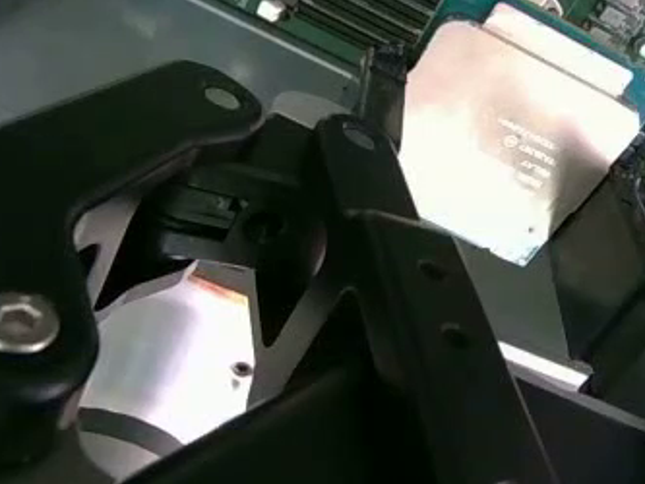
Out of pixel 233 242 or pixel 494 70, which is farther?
pixel 494 70

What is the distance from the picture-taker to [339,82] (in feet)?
1.092

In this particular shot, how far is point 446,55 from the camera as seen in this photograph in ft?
0.491

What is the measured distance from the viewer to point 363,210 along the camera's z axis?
9.9cm

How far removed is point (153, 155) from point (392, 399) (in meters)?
0.041

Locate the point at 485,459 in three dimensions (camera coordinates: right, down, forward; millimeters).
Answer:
(15, 19, 68)

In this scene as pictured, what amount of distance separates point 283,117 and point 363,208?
30 millimetres

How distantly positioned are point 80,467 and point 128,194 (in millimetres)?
32

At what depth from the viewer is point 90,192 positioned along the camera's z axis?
0.280 feet

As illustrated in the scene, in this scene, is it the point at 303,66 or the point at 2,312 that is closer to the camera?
the point at 2,312

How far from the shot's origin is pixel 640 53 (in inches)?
12.21

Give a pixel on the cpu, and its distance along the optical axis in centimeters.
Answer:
(523,130), 15.1 centimeters

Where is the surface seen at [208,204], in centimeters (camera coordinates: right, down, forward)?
(-1.5, -0.5, 10.9)

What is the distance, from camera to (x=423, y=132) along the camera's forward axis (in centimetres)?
15.6

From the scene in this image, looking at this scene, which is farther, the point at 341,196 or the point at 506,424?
the point at 341,196

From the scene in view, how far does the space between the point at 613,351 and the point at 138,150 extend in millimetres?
82

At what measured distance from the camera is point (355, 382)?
0.269ft

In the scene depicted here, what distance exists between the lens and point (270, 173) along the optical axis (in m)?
0.111
